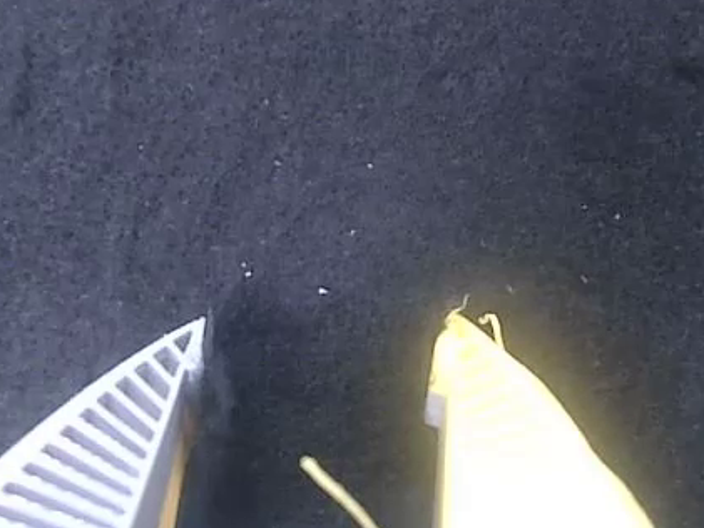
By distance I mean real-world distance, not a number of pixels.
Input: So how far is point (365, 134) from point (597, 386)?
Output: My estimate is 0.061 m.
Input: Based on this photo, what's the distance between point (293, 421) and point (372, 483)?
Output: Estimated: 0.017 m.
Input: Please identify which of point (556, 487) and point (357, 213) is nearest the camera.
Output: Point (556, 487), by the look of it.
Input: How far off is point (47, 147) from point (556, 487)?
Output: My estimate is 0.095 m.
Input: Checking: how far is point (597, 386) from my camera right now?
Output: Estimated at 0.141 m.
Input: What depth does the camera see point (47, 147) at?
Output: It's roughly 0.127 m from the lens.
Input: Give the depth of point (365, 134) relative to the camera.
Output: 0.136 m, roughly.
Input: In this picture, how far from the camera is point (293, 421)?
Output: 0.131 m from the camera.
